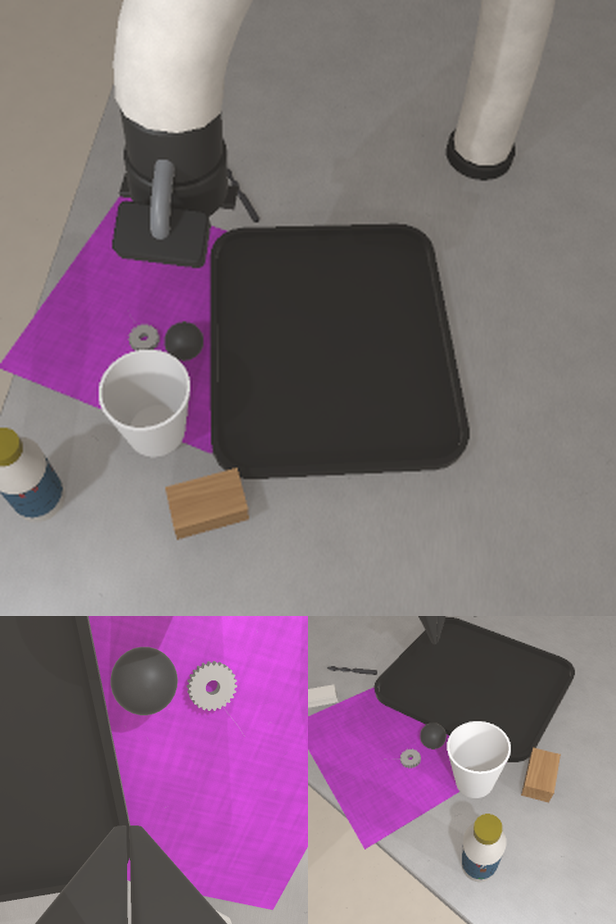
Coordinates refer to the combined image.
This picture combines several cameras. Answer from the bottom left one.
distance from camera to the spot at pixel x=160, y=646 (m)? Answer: About 0.272 m
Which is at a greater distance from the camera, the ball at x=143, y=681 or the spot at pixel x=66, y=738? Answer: The spot at pixel x=66, y=738
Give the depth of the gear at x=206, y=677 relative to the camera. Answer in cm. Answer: About 27.6 cm
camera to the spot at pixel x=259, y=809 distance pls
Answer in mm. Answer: About 334 mm
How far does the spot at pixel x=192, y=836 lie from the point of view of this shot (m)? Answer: About 0.339 m
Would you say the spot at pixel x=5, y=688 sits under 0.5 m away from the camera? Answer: Yes
